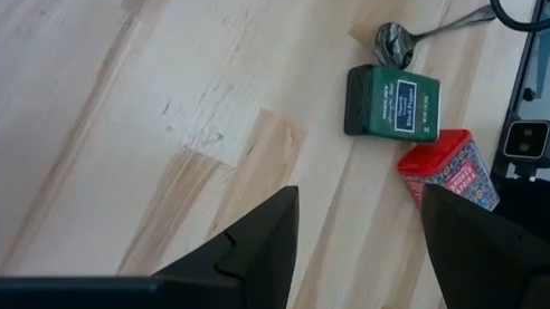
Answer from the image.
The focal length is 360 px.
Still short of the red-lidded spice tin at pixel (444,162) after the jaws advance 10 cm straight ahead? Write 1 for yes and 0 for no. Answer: 1
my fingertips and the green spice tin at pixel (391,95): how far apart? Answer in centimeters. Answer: 20.2
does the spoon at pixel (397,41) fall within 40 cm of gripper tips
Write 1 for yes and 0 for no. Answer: 1
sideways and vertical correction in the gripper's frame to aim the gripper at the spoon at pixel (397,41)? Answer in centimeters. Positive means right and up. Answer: (4.9, 2.5)
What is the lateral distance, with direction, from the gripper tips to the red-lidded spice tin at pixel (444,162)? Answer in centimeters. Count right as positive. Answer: 8.7
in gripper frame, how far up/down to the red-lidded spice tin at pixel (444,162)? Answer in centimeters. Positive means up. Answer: -7.1
